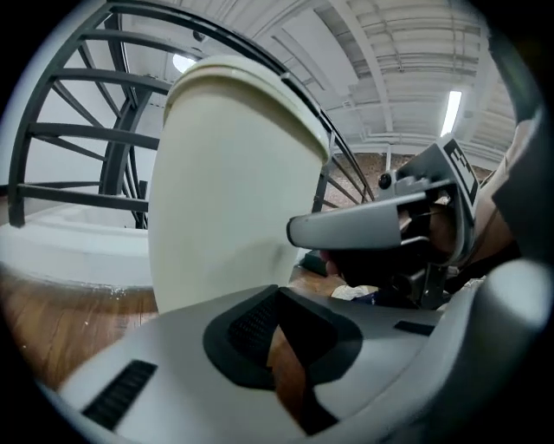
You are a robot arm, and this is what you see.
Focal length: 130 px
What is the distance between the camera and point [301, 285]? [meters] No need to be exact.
0.55 meters

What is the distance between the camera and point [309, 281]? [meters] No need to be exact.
0.60 meters

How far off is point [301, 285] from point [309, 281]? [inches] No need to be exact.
3 inches

